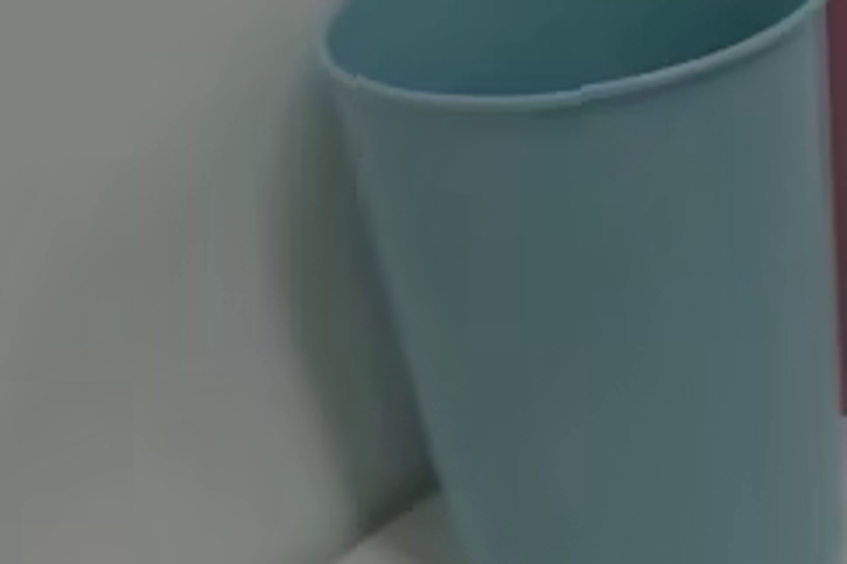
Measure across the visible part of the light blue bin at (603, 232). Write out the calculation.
True span: about 14.4 cm
Edges: (390, 291), (831, 284)
Span in the image = sqrt((831 - 390)^2 + (291 - 284)^2) = 441 px
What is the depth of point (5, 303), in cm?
43.4
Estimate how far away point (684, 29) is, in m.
0.498
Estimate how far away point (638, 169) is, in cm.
38.2
